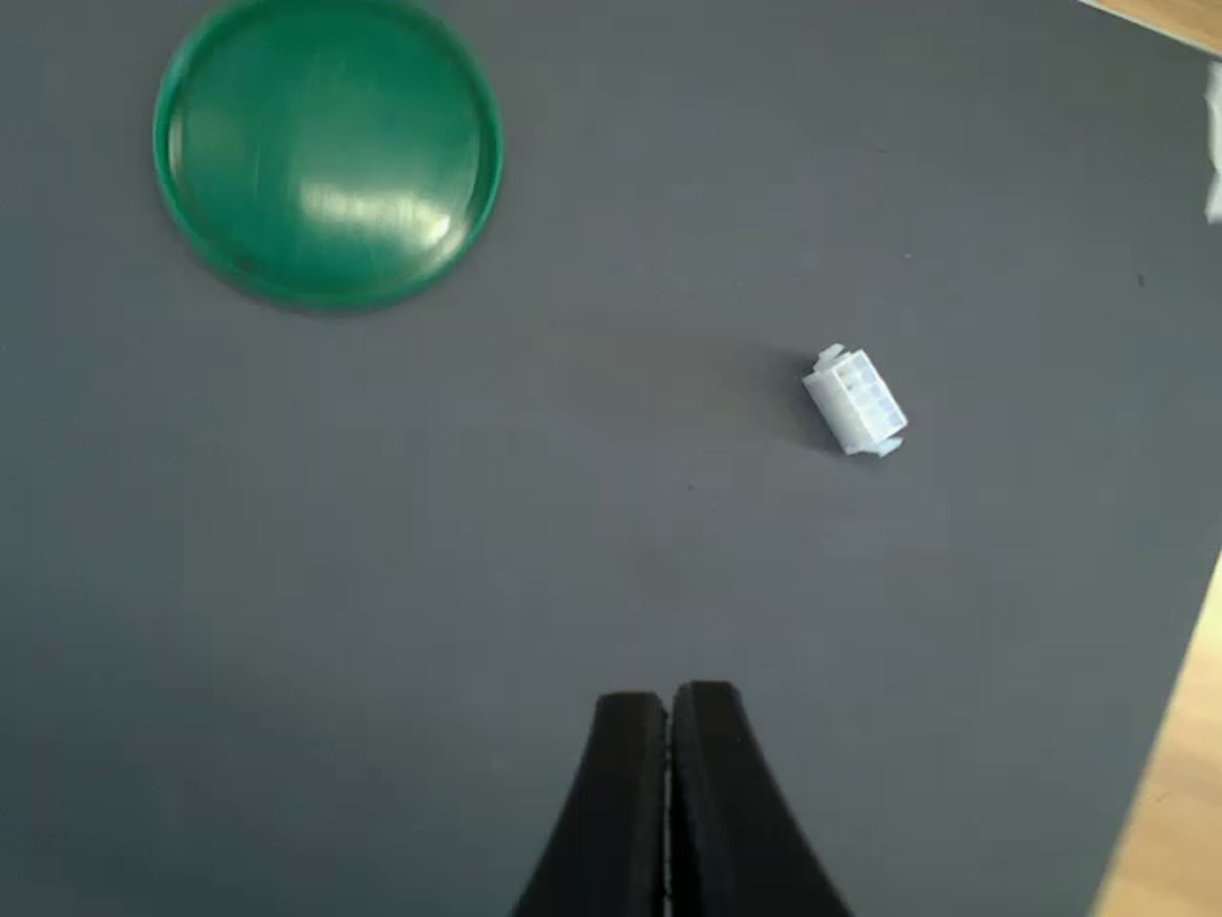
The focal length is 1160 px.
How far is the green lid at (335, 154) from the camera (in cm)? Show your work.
Actual size ≈ 8.8 cm
Endpoints: (153, 154), (503, 154)
Apparent size = 503 − 153 = 350 px
Depth = focal length × actual size ÷ apparent size = 1160 × 8.8 ÷ 350 = 29.2 cm
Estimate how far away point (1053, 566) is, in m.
0.317
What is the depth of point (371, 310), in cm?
30.4
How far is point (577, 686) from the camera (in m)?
0.304
